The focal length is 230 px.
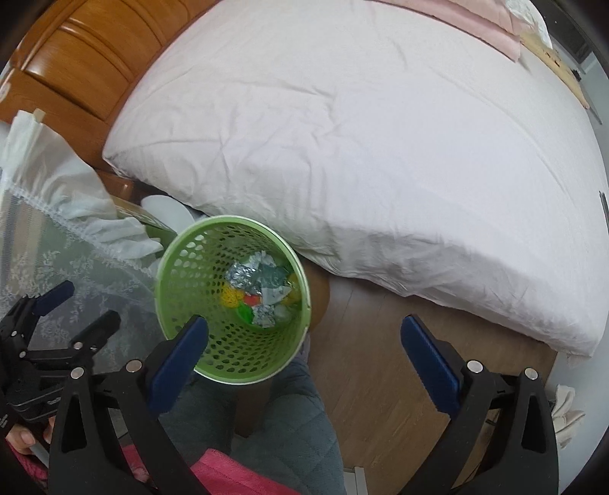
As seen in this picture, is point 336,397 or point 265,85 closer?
point 265,85

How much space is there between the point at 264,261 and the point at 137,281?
0.963 ft

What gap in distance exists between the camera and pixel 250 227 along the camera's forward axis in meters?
0.331

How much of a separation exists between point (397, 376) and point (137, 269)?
0.889m

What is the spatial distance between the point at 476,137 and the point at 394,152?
0.204m

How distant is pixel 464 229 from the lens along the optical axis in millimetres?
315

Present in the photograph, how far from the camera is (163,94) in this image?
16.20 inches

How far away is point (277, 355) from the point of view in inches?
13.04

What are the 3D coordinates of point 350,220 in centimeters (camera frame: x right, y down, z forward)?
(6.7, -4.6, 33.9)

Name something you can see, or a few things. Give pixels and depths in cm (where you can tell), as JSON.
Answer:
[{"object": "bin", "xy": [228, 354], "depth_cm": 38.4}, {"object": "wooden headboard", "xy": [76, 64]}, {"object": "crumpled silver foil blister pack", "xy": [241, 274], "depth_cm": 54.4}]

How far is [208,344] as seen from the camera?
38.2 centimetres

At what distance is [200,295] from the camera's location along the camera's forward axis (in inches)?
17.44

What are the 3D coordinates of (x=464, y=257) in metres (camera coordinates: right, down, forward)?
(0.263, 0.011, 0.320)

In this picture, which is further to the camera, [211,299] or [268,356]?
[211,299]

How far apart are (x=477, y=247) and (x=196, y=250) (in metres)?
0.481

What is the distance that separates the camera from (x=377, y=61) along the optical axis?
1.216ft

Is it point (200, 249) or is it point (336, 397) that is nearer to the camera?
point (200, 249)

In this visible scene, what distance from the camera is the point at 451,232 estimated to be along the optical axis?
0.316 m
